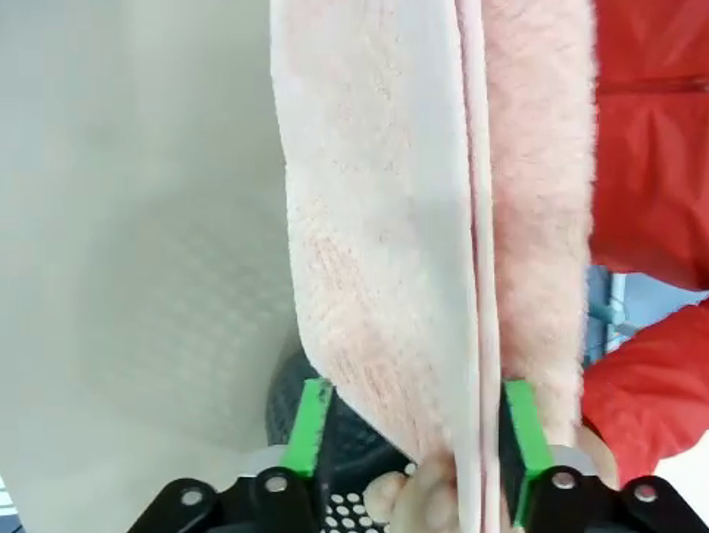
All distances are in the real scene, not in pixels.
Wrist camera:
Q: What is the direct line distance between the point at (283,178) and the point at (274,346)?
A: 17.9 cm
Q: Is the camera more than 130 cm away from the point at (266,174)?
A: no
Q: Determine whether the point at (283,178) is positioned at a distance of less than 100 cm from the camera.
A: yes
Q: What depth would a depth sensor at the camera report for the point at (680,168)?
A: 35.2 cm
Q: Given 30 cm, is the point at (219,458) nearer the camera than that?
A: no
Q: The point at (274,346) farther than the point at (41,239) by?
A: 10.5 cm
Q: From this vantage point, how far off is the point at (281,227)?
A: 54.4 cm
